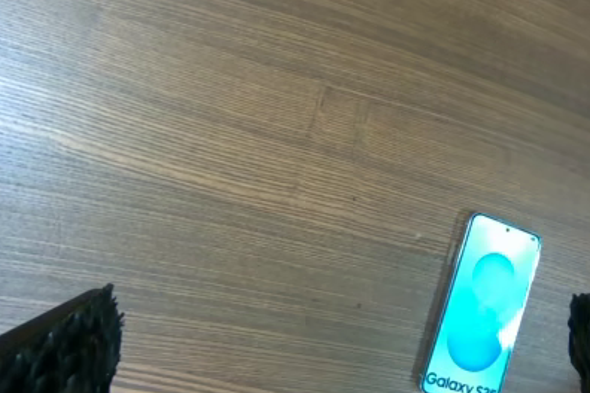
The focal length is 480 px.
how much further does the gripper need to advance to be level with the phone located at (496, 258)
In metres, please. 0.243
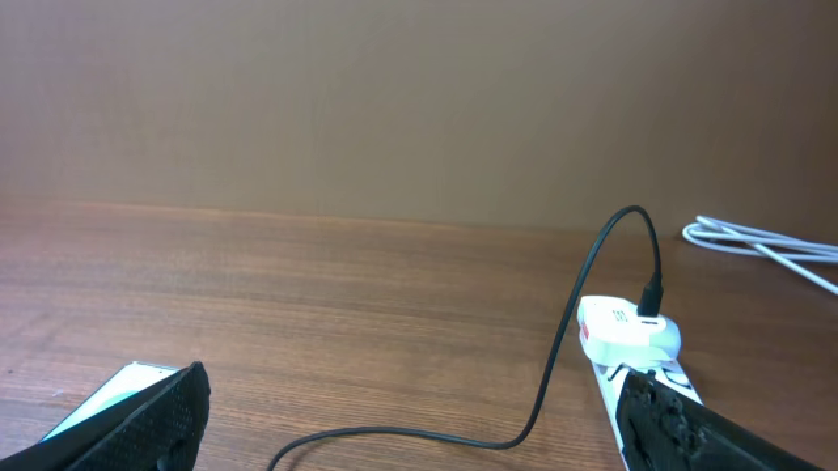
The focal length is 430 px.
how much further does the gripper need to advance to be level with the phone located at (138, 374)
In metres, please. 0.187
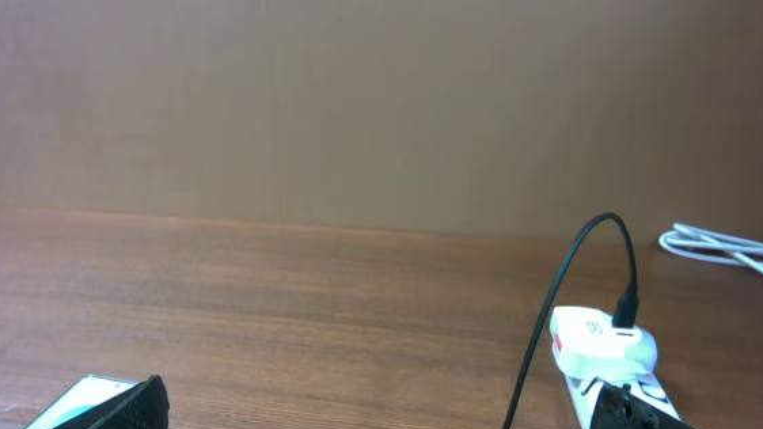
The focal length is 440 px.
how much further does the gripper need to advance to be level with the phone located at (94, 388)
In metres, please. 0.187
